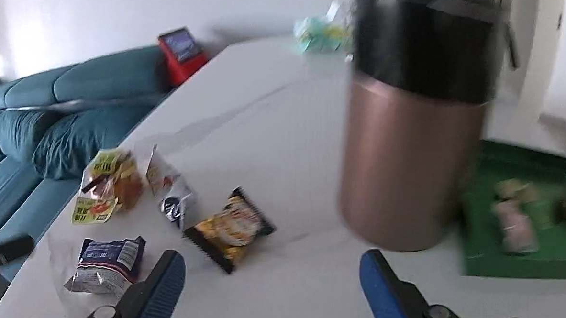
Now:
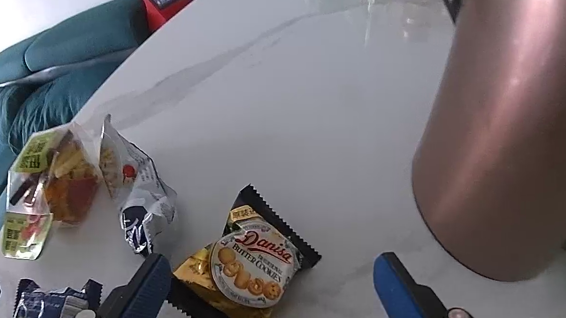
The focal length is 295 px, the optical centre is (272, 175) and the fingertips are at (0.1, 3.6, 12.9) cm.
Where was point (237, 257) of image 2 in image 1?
[229, 221]
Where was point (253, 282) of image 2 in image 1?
[236, 233]
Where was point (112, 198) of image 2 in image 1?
[154, 195]
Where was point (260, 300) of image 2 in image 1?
[239, 241]
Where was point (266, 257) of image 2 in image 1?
[244, 221]
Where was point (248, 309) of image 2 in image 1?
[232, 246]
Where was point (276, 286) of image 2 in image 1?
[248, 235]
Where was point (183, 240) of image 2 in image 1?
[199, 216]
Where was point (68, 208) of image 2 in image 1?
[124, 199]
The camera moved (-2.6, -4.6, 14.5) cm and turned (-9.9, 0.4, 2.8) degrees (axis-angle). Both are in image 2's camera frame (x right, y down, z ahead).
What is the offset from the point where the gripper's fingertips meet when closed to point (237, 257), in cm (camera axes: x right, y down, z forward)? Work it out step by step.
In image 1: (229, 221)
Lens distortion: small
With the camera's turn undone = (229, 221) rotated by (9.9, -0.4, -2.8) degrees = (228, 172)
Disparity in y = 172 − 257 = -85 px
Pixels from centre = 172 − 175 = -3 px
Depth = (focal length × move down − pixels from centre × move ahead) ÷ disparity = (295 × (-4.6) − (-3) × 14.5) ÷ (-85) = (-1357 − (-43.5)) ÷ (-85) = -1313.5 ÷ (-85) = 15.5 cm
Right of the camera ≈ -1.9 cm
Down from the camera ≈ 4.5 cm
From the fingertips = (right, down, depth) − fingertips = (-1.9, 4.5, 15.5) − (0.1, 3.6, 12.9) = (-2.0, 0.9, 2.6) cm
Between the fingers? no
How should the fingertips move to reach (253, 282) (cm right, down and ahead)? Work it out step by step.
In image 1: (236, 233)
Lens distortion: small
With the camera's turn undone = (236, 233) rotated by (9.9, -0.4, -2.8) degrees = (236, 183)
Disparity in y = 183 − 282 = -99 px
Pixels from centre = 183 − 175 = 8 px
Depth = (focal length × move down − pixels from centre × move ahead) ÷ disparity = (295 × (-4.6) − 8 × 14.5) ÷ (-99) = (-1357 − 116) ÷ (-99) = -1473 ÷ (-99) = 14.9 cm
Right of the camera ≈ -1.0 cm
Down from the camera ≈ 5.7 cm
From the fingertips = (right, down, depth) − fingertips = (-1.0, 5.7, 14.9) − (0.1, 3.6, 12.9) = (-1.1, 2.1, 2.0) cm
Between the fingers? no
